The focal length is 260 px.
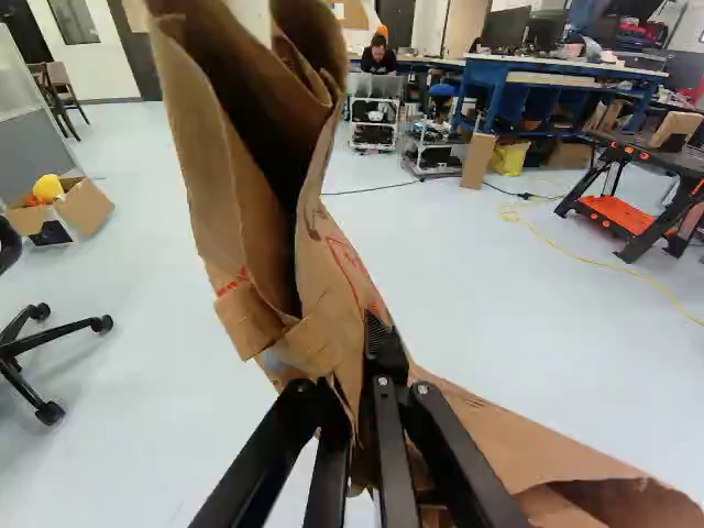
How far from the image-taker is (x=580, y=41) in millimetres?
2632

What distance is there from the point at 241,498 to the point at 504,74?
3.197 meters

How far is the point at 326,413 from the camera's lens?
11.9 cm

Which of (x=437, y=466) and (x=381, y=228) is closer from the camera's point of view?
(x=437, y=466)

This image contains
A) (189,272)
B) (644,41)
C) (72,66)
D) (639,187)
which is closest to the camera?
(189,272)

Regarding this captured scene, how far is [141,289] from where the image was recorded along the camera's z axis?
148.6 centimetres

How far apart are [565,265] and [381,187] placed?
5.561ft

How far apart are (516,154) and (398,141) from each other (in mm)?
1575

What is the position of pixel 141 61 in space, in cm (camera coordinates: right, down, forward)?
(-486.7, -474.1, 563.3)

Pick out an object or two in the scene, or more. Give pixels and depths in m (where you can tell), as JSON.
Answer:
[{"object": "small yellow ball", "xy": [47, 189]}, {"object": "open carton", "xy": [88, 207], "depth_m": 1.806}]

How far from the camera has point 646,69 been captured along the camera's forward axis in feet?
8.154

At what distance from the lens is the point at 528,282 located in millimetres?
1599

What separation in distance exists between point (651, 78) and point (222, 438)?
4529 mm

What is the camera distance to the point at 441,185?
271.9 cm

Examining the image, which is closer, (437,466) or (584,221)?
(437,466)

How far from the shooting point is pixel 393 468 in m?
0.091

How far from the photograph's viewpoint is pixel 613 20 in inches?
152.53

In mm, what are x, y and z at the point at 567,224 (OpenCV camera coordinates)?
(1687, -412, 2140)
